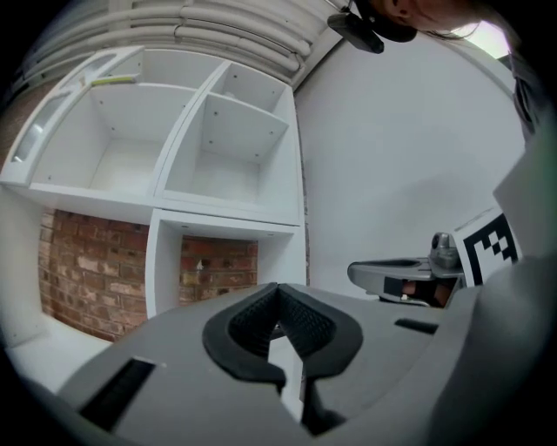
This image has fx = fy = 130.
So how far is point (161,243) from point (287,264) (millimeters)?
I'd say 267 millimeters.
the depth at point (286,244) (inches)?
The depth is 12.7 inches.
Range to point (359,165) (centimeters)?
It's 50.7 centimeters away.
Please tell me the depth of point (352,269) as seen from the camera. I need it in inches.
Roughly 5.9 inches from the viewpoint.
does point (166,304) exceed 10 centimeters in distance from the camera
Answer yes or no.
Yes.
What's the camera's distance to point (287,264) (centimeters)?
About 31.2 centimeters from the camera.
